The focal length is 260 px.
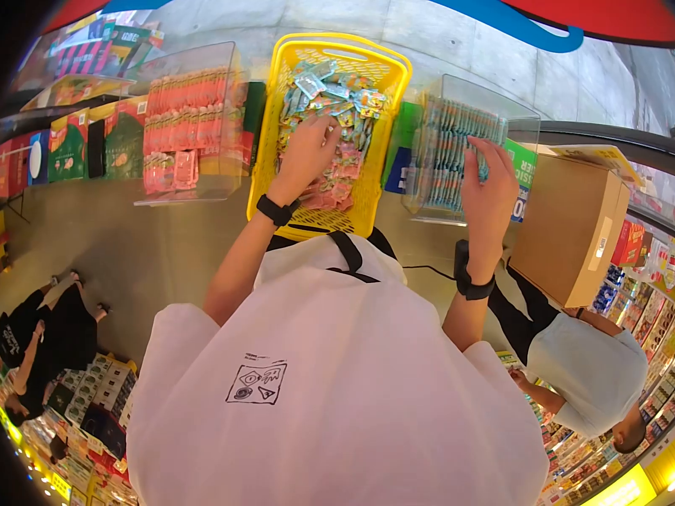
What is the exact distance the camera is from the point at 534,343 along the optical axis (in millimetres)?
911

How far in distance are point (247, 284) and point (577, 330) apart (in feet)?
4.331

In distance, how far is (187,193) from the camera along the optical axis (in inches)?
20.06

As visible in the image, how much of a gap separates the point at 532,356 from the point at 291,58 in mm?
1467

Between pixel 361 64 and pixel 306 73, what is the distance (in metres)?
0.140

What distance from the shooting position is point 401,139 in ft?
1.721

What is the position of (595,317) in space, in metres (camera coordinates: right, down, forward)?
(1.162, 0.284, 0.702)

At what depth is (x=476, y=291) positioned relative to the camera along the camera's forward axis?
333mm

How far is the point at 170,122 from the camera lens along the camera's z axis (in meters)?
0.419

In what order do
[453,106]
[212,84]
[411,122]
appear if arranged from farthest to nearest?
1. [411,122]
2. [453,106]
3. [212,84]

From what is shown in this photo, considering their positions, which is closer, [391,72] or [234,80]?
[234,80]

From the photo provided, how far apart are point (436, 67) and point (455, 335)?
1.422 meters

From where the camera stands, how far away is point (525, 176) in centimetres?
56.9

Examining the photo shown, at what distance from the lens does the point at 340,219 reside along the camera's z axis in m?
0.725

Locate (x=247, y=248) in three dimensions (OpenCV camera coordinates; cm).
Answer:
(-13.6, -0.8, 37.5)

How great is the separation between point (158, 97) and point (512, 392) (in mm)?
802

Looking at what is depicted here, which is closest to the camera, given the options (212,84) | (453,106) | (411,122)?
(212,84)

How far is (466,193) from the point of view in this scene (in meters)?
0.311

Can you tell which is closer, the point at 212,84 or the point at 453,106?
the point at 212,84

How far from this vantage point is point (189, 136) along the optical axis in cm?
43.2

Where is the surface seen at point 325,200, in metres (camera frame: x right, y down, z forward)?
(-0.037, -0.162, 0.786)

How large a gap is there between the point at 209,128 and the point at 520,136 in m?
0.955

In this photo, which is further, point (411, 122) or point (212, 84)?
point (411, 122)
